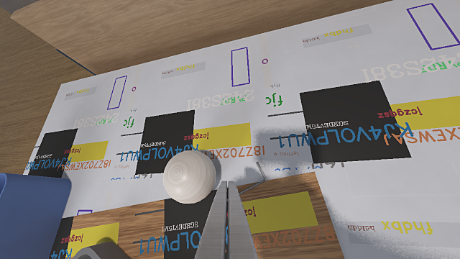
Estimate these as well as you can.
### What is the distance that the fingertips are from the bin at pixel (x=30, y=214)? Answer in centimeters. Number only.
33.4

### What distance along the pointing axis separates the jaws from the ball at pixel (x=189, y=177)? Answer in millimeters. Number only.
53

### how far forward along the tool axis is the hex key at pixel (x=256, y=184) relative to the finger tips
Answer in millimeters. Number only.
83

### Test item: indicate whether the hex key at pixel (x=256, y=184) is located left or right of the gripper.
right

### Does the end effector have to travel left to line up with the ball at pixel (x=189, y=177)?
yes

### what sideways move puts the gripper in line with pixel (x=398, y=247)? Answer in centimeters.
right by 16.9

